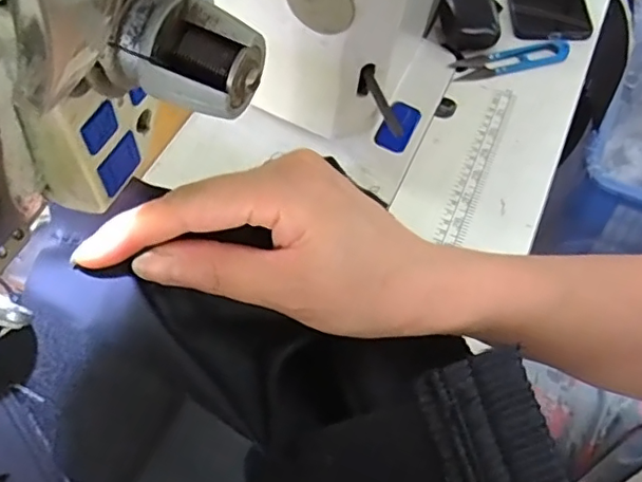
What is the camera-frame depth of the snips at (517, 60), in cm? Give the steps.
Opposite edges: (454, 73), (570, 48)
Actual span parallel to the image plane ≈ 11.5 cm
Apparent span = √((570 − 454)² + (73 − 48)²) = 119 px
Focal length ≈ 590 px
Depth = focal length × actual span / apparent span = 590 × 11.5 / 119 = 57.0 cm
